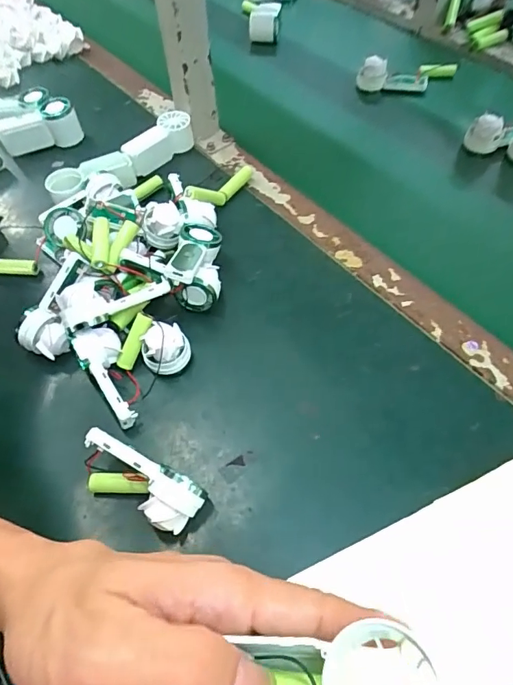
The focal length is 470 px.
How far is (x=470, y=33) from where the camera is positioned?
68.1 cm

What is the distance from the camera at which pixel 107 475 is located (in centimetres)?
35.5

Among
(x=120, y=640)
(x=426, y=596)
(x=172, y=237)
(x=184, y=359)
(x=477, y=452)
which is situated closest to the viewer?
(x=120, y=640)

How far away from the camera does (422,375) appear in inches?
15.85

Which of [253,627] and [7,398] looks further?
[7,398]

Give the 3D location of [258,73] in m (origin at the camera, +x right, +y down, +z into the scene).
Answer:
(0.003, -0.450, 0.787)

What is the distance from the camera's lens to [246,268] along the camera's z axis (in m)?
0.486

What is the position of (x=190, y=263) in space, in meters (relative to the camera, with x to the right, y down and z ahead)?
(-0.060, -0.071, 0.424)

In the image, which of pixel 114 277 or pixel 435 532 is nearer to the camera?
pixel 435 532

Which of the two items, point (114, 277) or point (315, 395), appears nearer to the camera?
point (315, 395)

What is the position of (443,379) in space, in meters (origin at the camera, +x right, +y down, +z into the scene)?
(0.159, 0.031, 0.401)

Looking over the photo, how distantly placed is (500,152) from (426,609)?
51.5cm

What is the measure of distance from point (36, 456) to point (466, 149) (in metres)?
0.580

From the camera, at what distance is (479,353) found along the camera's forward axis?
411mm

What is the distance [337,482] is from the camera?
1.178 feet

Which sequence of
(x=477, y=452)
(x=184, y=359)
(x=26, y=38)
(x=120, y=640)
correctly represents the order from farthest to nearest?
(x=26, y=38) → (x=184, y=359) → (x=477, y=452) → (x=120, y=640)

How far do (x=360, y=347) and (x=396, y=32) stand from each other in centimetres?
65.7

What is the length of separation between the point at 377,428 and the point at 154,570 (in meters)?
0.236

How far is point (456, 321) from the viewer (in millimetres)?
425

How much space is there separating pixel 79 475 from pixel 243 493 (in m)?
0.145

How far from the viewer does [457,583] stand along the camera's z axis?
315 mm

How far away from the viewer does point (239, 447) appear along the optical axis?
375 mm
